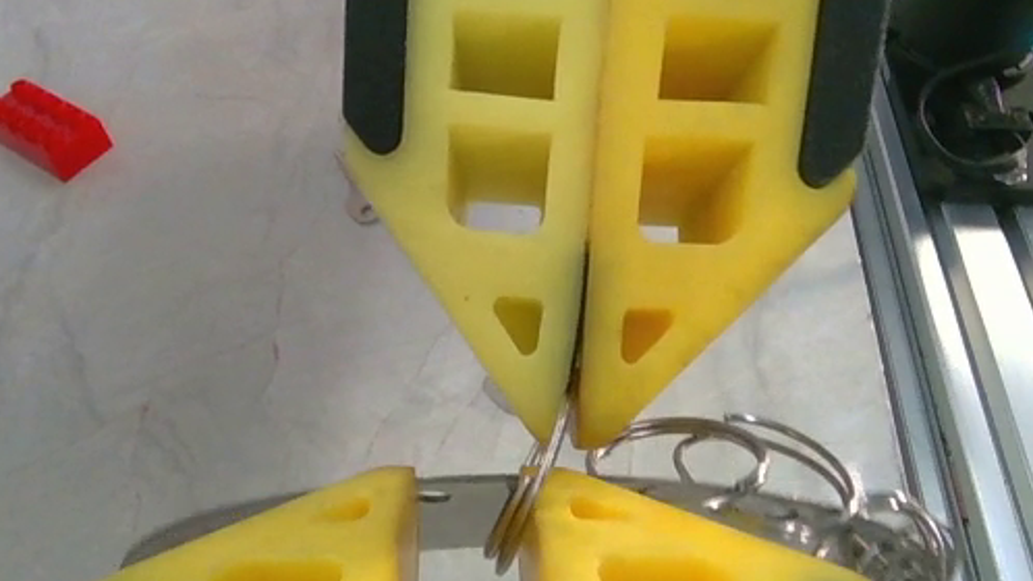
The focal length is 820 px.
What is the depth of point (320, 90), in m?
0.441
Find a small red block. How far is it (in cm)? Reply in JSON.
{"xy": [44, 129], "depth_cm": 40.2}
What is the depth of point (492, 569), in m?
0.267
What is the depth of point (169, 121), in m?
0.432
